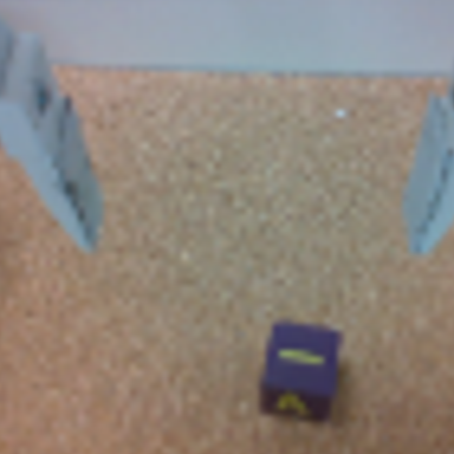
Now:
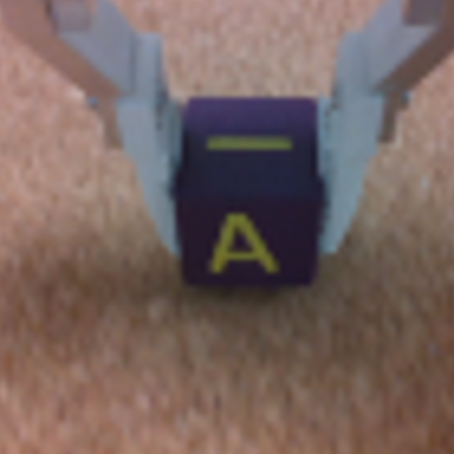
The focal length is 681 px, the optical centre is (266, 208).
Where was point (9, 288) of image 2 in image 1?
[161, 397]
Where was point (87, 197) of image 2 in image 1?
[197, 337]
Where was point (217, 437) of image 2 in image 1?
out of view
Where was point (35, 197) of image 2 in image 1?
[168, 336]
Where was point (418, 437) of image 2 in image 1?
out of view
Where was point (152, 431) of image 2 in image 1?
out of view
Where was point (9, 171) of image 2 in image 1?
[151, 316]
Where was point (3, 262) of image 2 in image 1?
[156, 380]
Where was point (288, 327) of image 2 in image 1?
[310, 428]
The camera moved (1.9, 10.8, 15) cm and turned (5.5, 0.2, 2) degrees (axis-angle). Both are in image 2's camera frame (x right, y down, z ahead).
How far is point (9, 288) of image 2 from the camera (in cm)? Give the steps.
Match in image 1: (161, 397)
Lens distortion: small
Corrected for the turn = (161, 397) rotated by (-5.5, -0.2, -2) degrees = (163, 473)
Disparity in y = 473 - 288 = 185 px
Pixels from centre = 473 - 208 = 265 px
Depth = (focal length * move down - pixels from centre * move ahead) / disparity = (681 * 10.8 - 265 * 15) / 185 = (7354.8 - 3975) / 185 = 3379.8 / 185 = 18.3 cm
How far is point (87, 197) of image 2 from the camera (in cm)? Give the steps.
Match in image 1: (197, 337)
Lens distortion: small
Corrected for the turn = (197, 337) rotated by (-5.5, -0.2, -2) degrees = (199, 409)
Disparity in y = 409 - 197 = 212 px
Pixels from centre = 409 - 208 = 201 px
Depth = (focal length * move down - pixels from centre * move ahead) / disparity = (681 * 10.8 - 201 * 15) / 212 = (7354.8 - 3015) / 212 = 4339.8 / 212 = 20.5 cm
